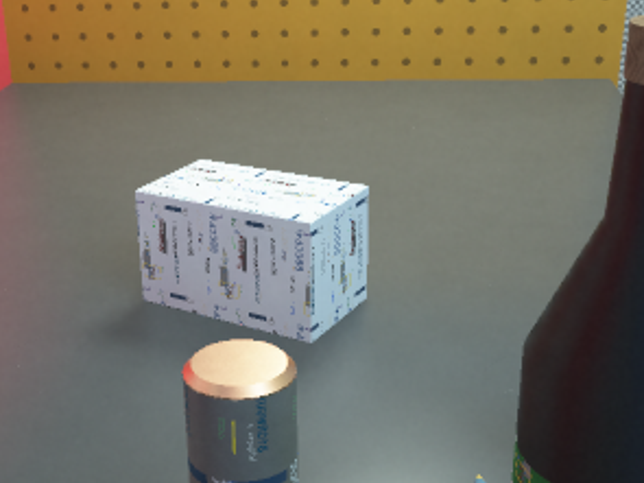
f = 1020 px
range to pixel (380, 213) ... 1043mm
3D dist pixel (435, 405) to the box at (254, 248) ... 182mm
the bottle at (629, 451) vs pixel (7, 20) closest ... the bottle at (629, 451)
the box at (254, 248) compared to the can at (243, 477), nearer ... the can
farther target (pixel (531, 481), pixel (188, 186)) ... pixel (188, 186)
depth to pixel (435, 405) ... 697mm
